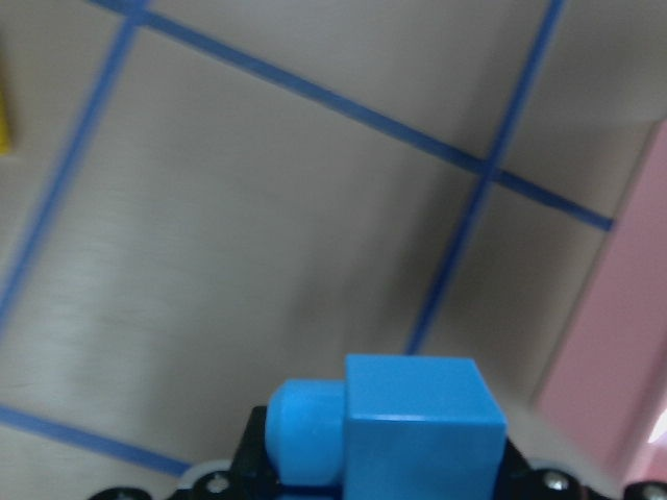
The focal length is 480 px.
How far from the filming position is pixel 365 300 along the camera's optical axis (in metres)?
0.31

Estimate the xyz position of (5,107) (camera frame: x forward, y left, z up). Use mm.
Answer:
(275, 189, 83)

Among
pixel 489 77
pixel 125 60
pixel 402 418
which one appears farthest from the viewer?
pixel 489 77

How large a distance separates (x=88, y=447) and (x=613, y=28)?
427 millimetres

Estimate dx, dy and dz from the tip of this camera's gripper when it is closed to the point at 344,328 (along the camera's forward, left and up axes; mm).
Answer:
(147, 7, 9)

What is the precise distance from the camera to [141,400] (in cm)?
29.4

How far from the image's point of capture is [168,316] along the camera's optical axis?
29.3cm

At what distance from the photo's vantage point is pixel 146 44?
0.28m

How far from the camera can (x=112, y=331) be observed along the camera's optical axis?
0.29 m

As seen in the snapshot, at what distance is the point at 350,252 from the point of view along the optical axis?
0.30 metres

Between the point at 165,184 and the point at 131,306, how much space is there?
0.249ft

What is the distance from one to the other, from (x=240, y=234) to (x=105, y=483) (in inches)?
6.78

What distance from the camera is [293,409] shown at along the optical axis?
0.401 feet

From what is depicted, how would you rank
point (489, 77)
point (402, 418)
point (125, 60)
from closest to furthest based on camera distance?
point (402, 418) → point (125, 60) → point (489, 77)

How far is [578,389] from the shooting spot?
31.3 cm

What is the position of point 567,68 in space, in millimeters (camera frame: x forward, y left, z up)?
(316, -152, 121)

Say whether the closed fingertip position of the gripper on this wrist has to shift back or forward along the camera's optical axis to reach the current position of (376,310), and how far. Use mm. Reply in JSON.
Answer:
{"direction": "forward", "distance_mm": 149}

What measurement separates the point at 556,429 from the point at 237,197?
0.26 metres

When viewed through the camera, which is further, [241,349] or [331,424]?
[241,349]

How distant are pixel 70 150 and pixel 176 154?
60 mm

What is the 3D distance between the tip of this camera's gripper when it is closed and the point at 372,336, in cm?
15.0

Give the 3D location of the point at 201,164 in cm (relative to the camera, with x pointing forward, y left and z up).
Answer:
(29.1, 8.1, 5.3)

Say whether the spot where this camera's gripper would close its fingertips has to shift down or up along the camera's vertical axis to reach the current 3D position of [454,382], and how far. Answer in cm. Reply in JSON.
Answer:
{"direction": "up", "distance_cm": 2.5}

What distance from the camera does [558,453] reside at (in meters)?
0.33

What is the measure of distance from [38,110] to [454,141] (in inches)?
9.85

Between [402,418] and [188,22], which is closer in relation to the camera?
[402,418]

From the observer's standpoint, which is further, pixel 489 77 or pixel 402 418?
pixel 489 77
